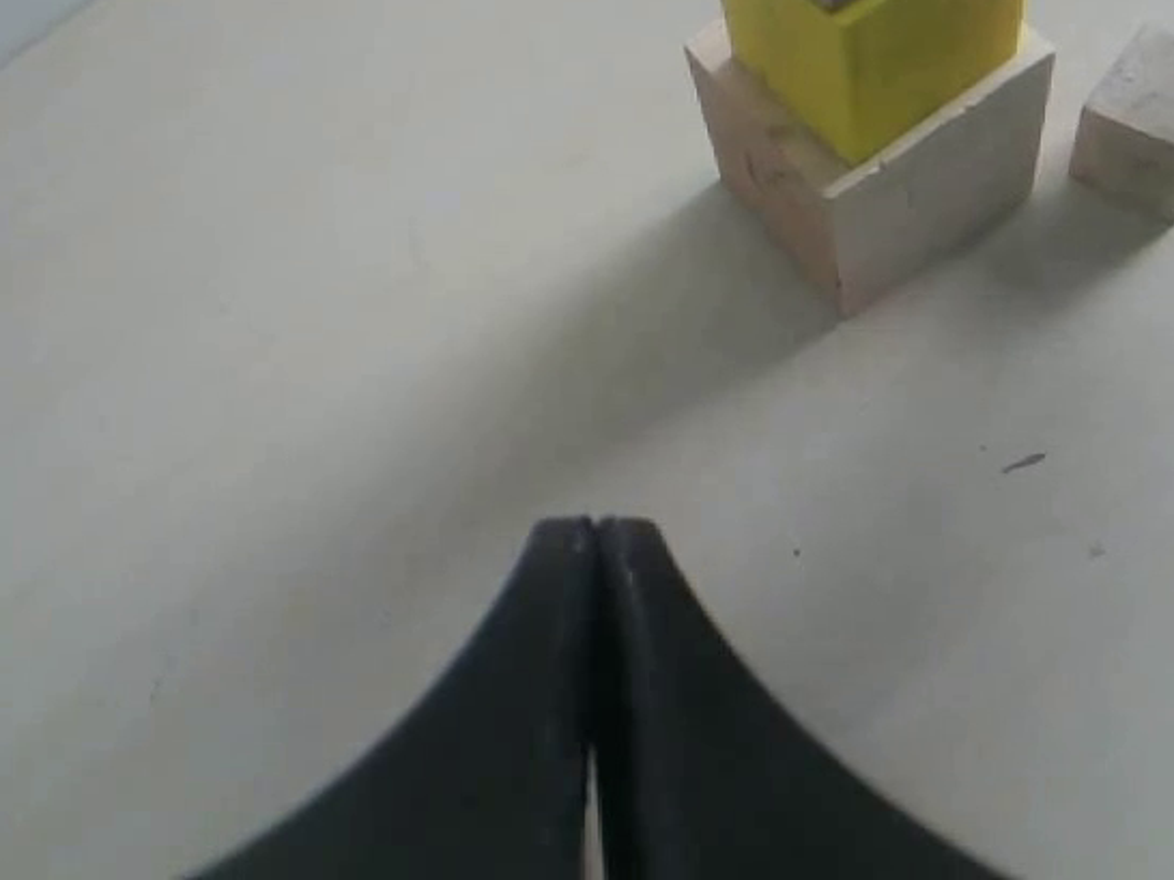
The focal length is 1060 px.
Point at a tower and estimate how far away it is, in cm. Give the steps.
Location: (880, 173)
Edge pixels: (695, 81), (1050, 81)
Apparent size = 1050 - 695 = 355 px
Actual size ≈ 10.8 cm
Depth = focal length × actual size / apparent size = 1060 × 10.8 / 355 = 32.2 cm
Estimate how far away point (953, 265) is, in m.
0.373
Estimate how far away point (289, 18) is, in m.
0.527
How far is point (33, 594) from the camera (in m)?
0.417
